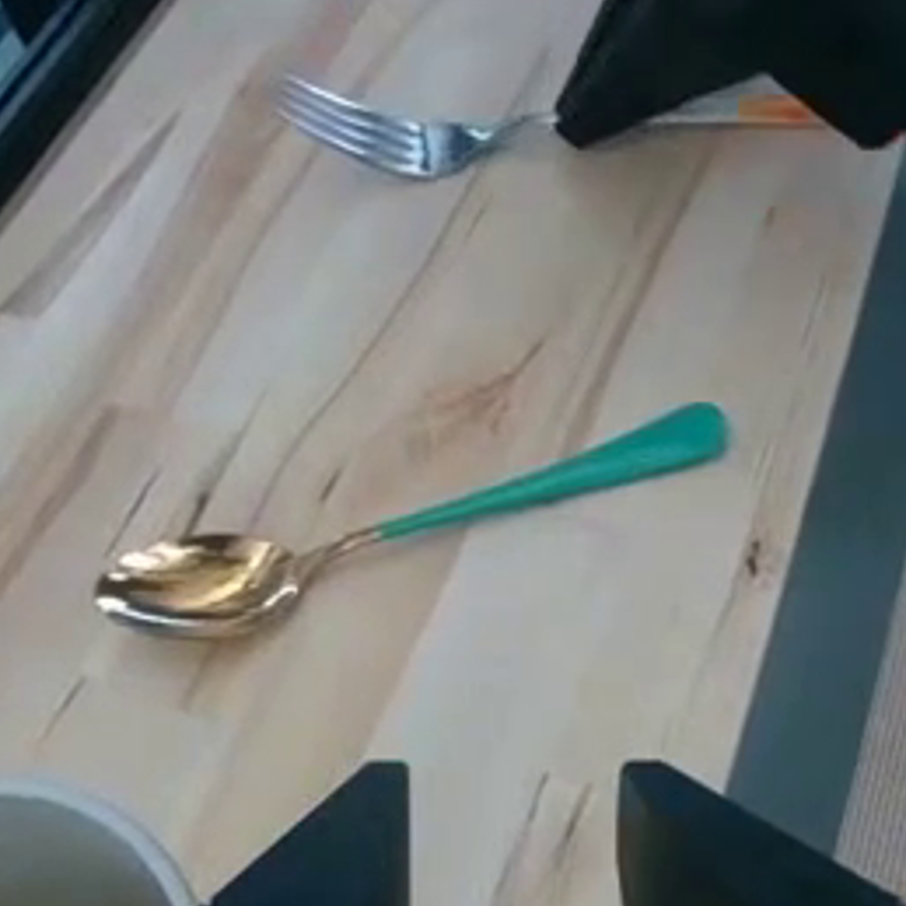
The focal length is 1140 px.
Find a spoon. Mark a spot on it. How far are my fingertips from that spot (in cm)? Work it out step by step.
Where the fingertips would meet: at (523, 821), depth: about 11.0 cm
Spoon: at (211, 582), depth: about 31.0 cm
Forward = object depth - fingertip depth = 31.0 - 11.0 = 20.0 cm
Right of the fingertips: about -6.6 cm
Down from the fingertips: about -3.0 cm
Straight-line distance = sqrt(forward^2 + right^2 + down^2) = sqrt(20.0^2 + (-6.6)^2 + (-3.0)^2) = 21.3 cm
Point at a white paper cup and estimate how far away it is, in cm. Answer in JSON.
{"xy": [1, 890], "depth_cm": 18.4}
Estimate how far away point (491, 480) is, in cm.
31.2
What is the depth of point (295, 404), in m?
0.342
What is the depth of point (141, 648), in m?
0.312
